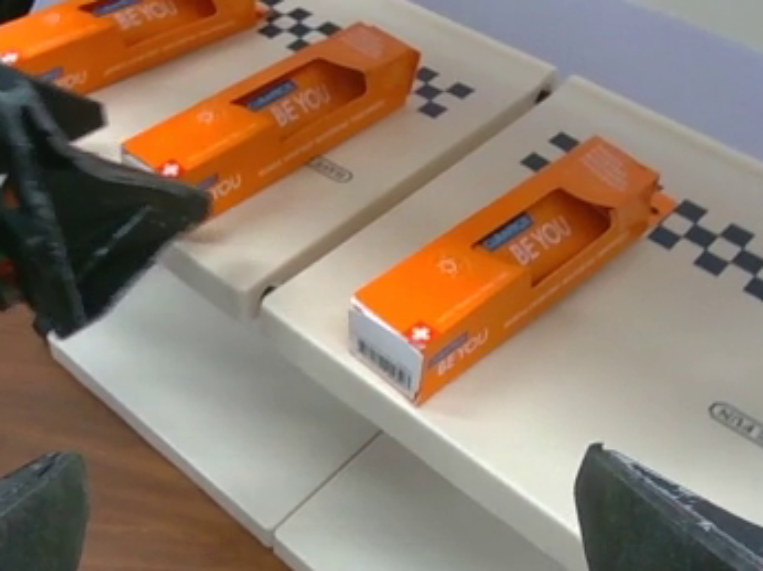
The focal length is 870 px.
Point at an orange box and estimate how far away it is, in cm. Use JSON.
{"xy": [439, 309], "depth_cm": 31.8}
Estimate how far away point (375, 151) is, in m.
0.433
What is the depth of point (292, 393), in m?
0.591
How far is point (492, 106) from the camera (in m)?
0.459
